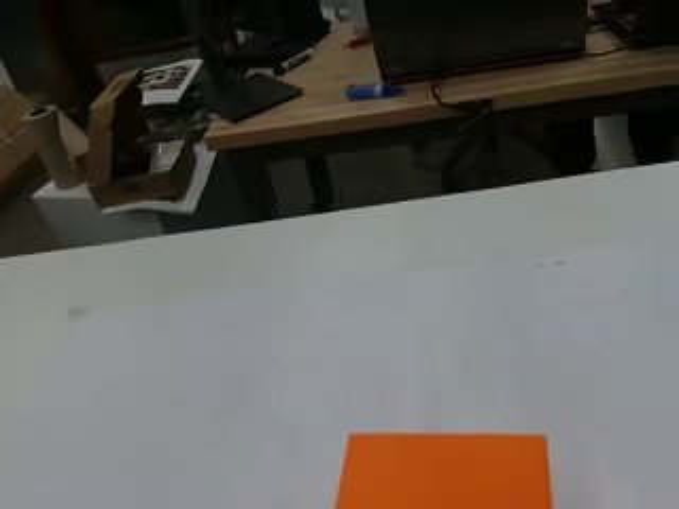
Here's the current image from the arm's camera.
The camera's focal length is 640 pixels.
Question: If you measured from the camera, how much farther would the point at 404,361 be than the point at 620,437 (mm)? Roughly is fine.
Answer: about 85 mm

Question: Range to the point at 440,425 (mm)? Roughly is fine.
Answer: about 430 mm

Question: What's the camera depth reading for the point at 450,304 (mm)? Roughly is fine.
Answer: about 520 mm

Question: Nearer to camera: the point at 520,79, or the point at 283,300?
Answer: the point at 283,300

